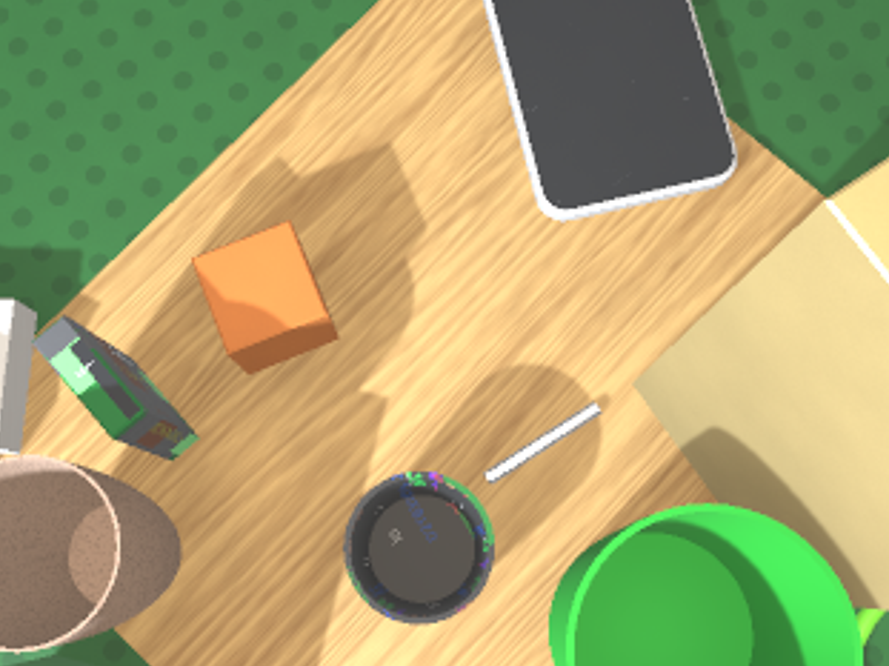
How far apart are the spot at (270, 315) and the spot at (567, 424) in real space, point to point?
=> about 11.2 cm
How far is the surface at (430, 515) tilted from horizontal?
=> about 1 deg
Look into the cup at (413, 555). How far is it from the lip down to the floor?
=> about 3.7 cm
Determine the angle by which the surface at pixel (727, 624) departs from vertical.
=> about 90 deg
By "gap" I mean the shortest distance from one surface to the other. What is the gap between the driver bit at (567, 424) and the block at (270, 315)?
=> about 7.3 cm
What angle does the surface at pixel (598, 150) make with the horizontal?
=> about 0 deg
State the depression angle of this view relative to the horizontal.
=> about 76 deg
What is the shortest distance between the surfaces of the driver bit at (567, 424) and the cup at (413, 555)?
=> about 1.2 cm
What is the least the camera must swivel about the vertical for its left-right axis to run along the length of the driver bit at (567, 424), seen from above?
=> about 33 deg
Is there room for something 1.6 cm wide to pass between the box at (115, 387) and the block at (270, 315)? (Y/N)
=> Y
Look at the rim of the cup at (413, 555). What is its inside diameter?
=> about 4.4 cm
